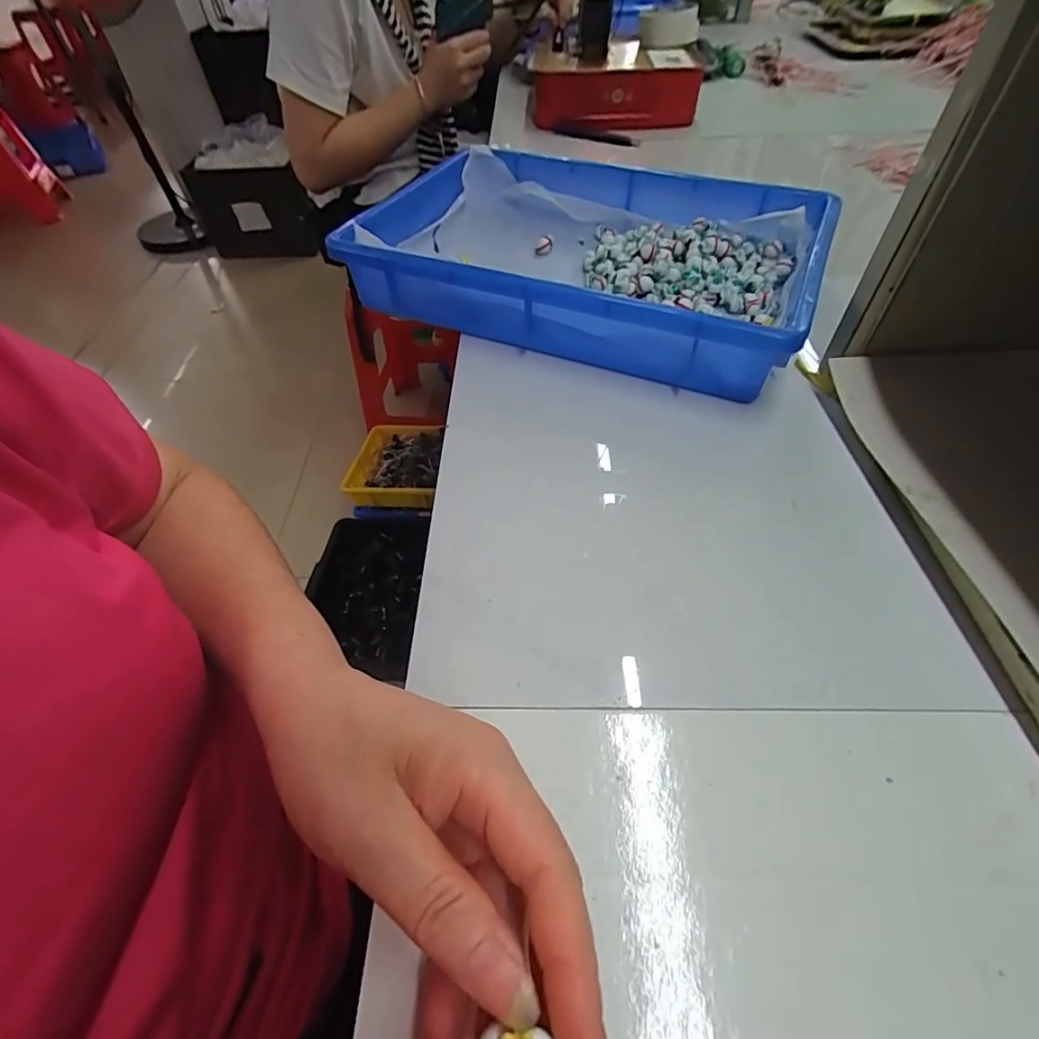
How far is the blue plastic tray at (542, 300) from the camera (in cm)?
46.0
